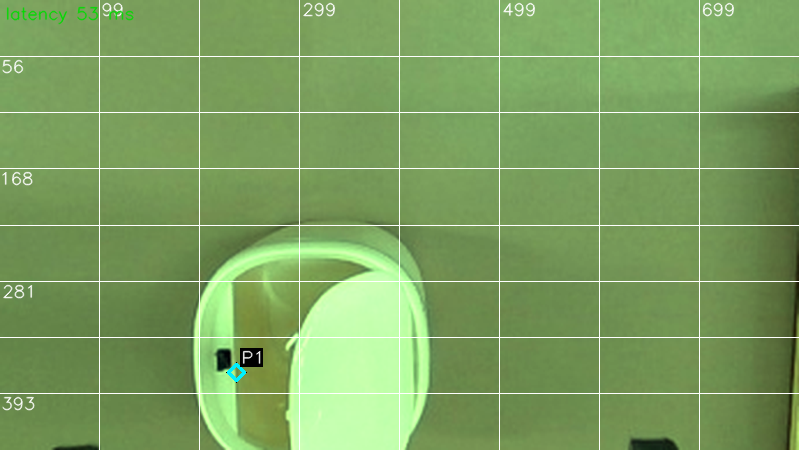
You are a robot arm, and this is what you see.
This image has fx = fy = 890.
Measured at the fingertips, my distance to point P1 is 37.7 cm.
